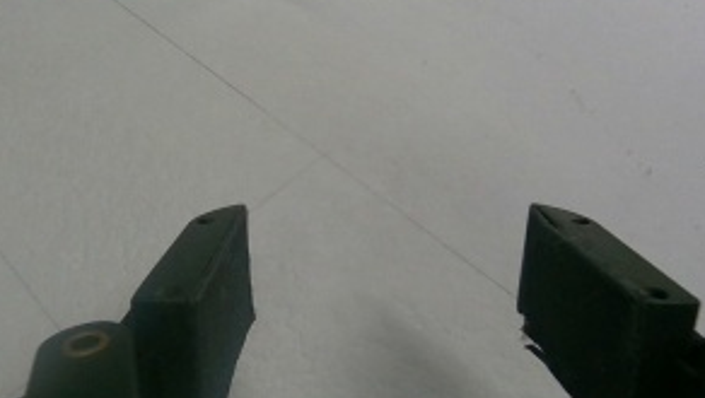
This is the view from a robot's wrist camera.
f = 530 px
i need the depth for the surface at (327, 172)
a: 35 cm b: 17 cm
b
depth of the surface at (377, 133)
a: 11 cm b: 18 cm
b
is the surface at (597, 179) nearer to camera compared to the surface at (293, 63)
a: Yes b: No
a
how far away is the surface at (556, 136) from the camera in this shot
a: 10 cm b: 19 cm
b
